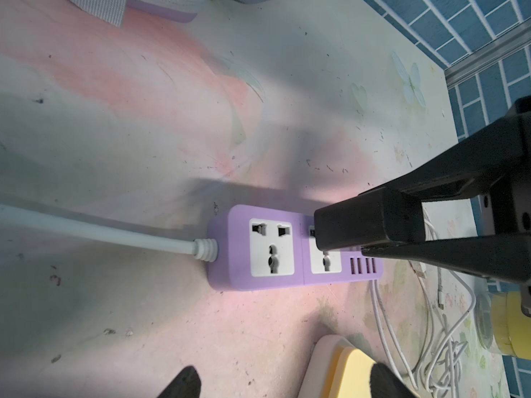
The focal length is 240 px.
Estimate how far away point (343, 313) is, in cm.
22.9
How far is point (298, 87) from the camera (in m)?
0.234
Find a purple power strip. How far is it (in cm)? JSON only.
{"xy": [230, 276], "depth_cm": 13.7}
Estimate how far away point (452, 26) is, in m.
0.445
